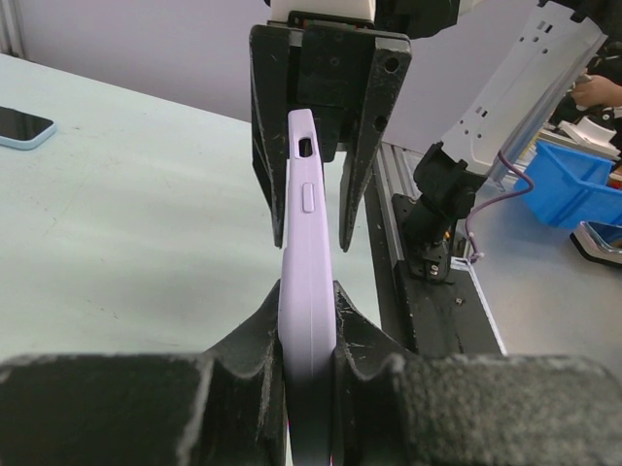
Q: closer to camera: the spot at (293, 233) or the spot at (417, 157)?
A: The spot at (293, 233)
Q: Which one is closer to the lens, the spot at (100, 350) or the spot at (311, 235), in this image?
A: The spot at (311, 235)
Q: distance from camera to the spot at (211, 245)?
A: Approximately 47.2 centimeters
Q: Work out how far the spot at (167, 200) is from the camera's viewpoint.
A: Approximately 50.9 centimeters
Q: So how far away from us is the spot at (485, 210) in this picture?
A: Approximately 74.6 centimeters
Q: what is distance between the spot at (211, 245) and the spot at (485, 210)
A: Approximately 54.4 centimeters
Q: Give me the direct distance from the spot at (311, 235) to the spot at (293, 233).
A: Approximately 0.5 centimeters
Q: Please compute the straight-line distance between the spot at (417, 157) and the spot at (167, 200).
A: Approximately 54.7 centimeters
